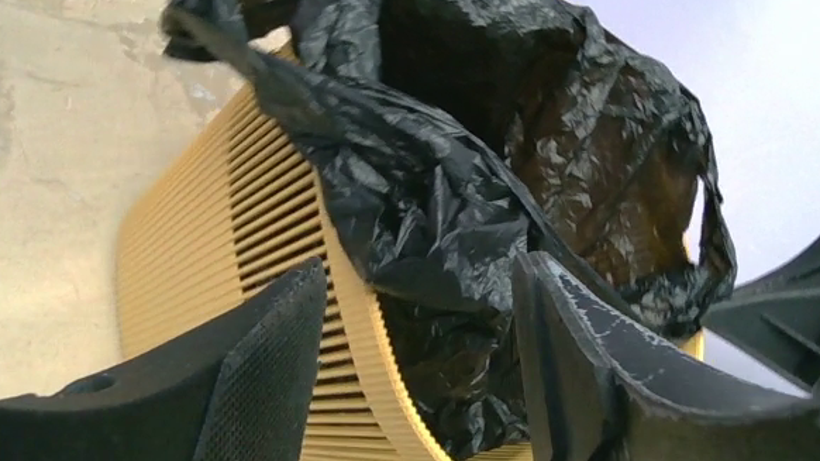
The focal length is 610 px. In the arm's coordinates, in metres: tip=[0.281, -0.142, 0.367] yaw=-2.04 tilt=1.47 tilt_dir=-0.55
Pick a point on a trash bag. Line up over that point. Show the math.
Trash bag: at (541, 157)
Where the gripper would land: (66, 443)
Error right in the picture ≈ 0.142 m
Error up in the picture ≈ 0.137 m
Picture right, in the arm's axes = (cos(yaw), sin(yaw)) = (cos(-2.04), sin(-2.04)) = (-0.452, -0.892)
Picture up, in the arm's axes = (-sin(yaw), cos(yaw)) = (0.892, -0.452)
Move = error right × picture right + error up × picture up = 0.142 × (-0.452, -0.892) + 0.137 × (0.892, -0.452) = (0.058, -0.189) m
Target = tip + move = (0.281, -0.142) + (0.058, -0.189) = (0.339, -0.331) m
Distance to move = √(0.058² + (-0.189)²) = 0.198 m
Lined up before moving (within 0.02 m)? 0.198 ≥ 0.02, so no
